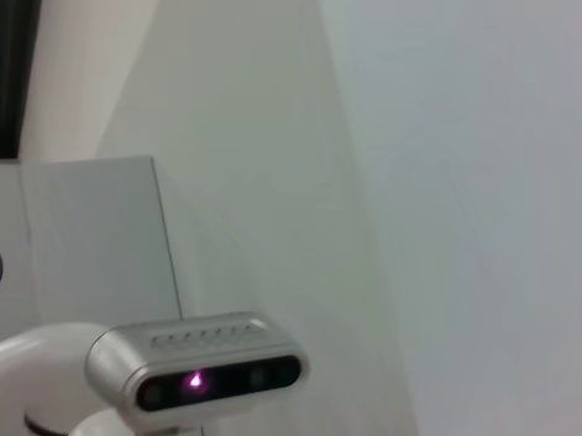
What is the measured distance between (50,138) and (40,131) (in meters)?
0.455

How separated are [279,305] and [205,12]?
766mm

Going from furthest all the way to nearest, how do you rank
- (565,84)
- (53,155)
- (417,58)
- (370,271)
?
(53,155) > (370,271) > (417,58) > (565,84)

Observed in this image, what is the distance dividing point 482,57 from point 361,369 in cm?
59.3

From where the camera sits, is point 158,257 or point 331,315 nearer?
point 331,315

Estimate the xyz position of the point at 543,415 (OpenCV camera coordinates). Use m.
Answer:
(0.231, 0.181, 0.686)

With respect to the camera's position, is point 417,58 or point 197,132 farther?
point 197,132

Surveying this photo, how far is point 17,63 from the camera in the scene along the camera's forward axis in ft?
18.112

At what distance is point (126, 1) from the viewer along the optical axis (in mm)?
2509

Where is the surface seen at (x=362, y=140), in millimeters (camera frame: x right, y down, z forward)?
(91, -99, 953)

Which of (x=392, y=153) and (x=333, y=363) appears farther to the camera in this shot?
(x=333, y=363)

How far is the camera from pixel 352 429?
1202 millimetres

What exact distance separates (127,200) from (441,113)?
4.944 feet

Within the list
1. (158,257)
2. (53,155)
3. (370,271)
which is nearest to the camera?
(370,271)

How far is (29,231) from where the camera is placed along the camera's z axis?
6.727 feet

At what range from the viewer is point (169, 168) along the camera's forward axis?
2.119 metres

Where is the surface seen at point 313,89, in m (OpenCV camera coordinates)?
(0.038, -0.221, 1.293)

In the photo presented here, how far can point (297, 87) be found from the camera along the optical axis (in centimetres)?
135.0

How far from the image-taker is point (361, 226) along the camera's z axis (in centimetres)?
115.6

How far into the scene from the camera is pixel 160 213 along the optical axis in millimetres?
2182

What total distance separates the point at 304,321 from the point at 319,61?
461 millimetres

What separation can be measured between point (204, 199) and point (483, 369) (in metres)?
1.183

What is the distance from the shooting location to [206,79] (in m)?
1.801
